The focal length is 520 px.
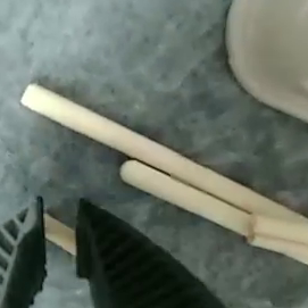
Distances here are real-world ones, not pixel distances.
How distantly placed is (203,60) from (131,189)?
0.112 ft

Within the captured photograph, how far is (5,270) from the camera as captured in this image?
0.098 meters

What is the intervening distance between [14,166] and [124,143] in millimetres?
27

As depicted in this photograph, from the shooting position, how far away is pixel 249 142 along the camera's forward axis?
126 millimetres

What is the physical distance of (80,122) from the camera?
0.370 feet

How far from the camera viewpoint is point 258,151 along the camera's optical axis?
127mm

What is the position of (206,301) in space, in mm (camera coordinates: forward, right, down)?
(97, 9, 27)

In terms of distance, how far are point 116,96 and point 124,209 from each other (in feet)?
0.093

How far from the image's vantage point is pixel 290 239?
128 mm

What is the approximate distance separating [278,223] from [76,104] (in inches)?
2.19

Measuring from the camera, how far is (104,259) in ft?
0.347

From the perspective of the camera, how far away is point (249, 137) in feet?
0.411

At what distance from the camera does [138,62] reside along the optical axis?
0.378 ft

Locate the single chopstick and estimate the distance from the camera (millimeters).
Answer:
[59,235], 125 millimeters

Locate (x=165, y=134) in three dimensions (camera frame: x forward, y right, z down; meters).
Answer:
(0.121, 0.003, -0.005)
